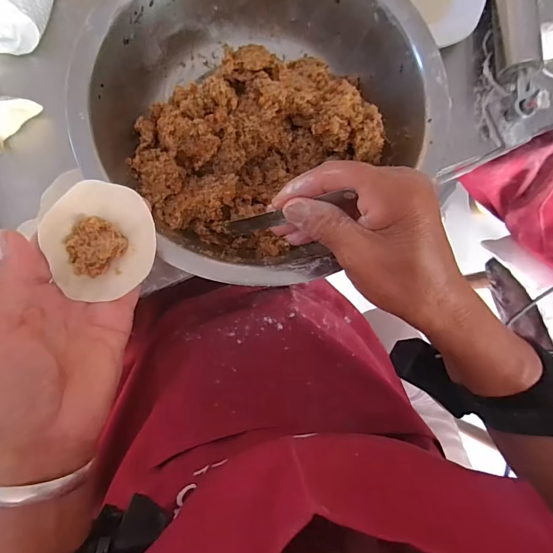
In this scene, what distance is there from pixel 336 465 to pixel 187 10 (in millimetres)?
373

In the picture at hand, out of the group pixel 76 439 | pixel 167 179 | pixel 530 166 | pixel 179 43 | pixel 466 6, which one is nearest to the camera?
pixel 76 439

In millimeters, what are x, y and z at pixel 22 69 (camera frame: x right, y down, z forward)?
(-255, -208, 343)

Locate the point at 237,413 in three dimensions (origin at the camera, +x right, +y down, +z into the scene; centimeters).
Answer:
(-3.5, 11.8, 32.9)

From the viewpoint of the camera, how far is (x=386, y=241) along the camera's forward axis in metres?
0.204

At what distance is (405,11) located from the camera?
0.974 feet

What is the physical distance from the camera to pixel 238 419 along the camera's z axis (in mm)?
325

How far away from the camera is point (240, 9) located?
1.101 ft

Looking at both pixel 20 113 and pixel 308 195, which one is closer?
pixel 308 195

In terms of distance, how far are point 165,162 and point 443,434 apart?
42.9 cm

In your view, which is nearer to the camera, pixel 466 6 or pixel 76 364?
pixel 76 364

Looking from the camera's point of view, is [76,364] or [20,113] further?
[20,113]

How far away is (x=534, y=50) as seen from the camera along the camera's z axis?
14.36 inches

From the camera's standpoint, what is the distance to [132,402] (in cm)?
36.5

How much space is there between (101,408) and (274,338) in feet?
0.639

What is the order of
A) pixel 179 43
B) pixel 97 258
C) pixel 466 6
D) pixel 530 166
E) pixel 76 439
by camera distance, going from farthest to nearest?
1. pixel 530 166
2. pixel 466 6
3. pixel 179 43
4. pixel 97 258
5. pixel 76 439

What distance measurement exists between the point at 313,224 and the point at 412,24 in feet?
0.658

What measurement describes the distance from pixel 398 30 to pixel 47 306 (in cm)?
33.6

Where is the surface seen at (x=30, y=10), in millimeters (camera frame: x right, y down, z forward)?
(-230, -249, 318)

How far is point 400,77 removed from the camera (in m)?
0.319

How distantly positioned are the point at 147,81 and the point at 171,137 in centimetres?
7.7

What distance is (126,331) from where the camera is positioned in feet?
0.780

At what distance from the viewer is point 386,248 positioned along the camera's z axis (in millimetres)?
205
